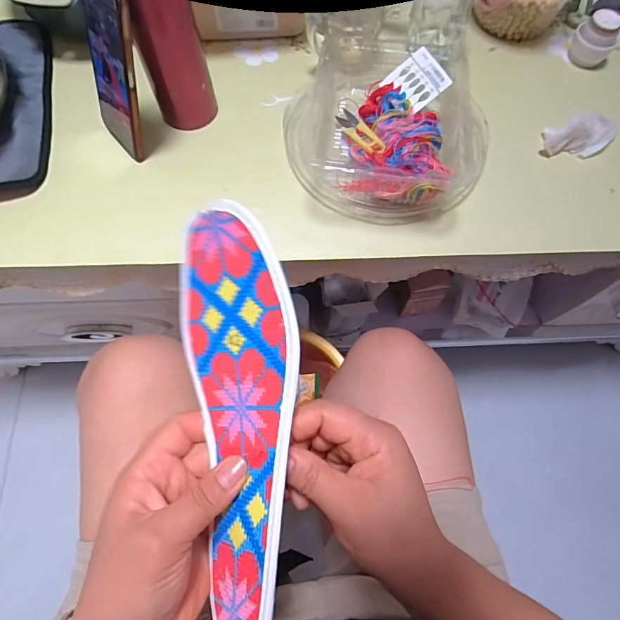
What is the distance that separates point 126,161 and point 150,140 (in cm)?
4.2

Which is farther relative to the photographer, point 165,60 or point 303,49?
point 303,49

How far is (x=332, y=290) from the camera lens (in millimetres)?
661

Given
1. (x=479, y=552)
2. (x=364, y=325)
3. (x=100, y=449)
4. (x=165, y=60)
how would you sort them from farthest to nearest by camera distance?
(x=364, y=325)
(x=165, y=60)
(x=479, y=552)
(x=100, y=449)

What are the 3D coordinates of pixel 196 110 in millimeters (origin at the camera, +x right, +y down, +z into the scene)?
(-133, -235, 489)

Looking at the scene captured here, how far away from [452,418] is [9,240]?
0.521 m

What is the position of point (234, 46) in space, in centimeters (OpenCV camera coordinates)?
(-9.9, -35.0, 55.0)

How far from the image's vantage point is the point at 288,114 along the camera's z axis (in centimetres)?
49.2

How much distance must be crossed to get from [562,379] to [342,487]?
97.7 centimetres

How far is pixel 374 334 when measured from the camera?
52.2cm

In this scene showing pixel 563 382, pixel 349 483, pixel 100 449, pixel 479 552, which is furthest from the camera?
pixel 563 382

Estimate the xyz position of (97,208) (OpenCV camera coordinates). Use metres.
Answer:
(-0.235, -0.112, 0.459)

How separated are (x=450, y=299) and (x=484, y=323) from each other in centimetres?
7.6

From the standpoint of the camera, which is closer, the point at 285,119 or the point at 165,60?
the point at 165,60

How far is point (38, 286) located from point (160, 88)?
0.263 meters

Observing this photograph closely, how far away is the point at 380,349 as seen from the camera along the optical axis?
0.492 meters

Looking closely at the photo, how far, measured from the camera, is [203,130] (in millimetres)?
505

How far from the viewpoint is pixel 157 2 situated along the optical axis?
1.288ft

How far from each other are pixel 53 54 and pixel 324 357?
0.549 m

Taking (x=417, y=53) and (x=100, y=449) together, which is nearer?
(x=100, y=449)

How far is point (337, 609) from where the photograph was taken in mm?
328

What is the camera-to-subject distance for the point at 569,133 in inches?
18.49

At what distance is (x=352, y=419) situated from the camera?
0.227 m
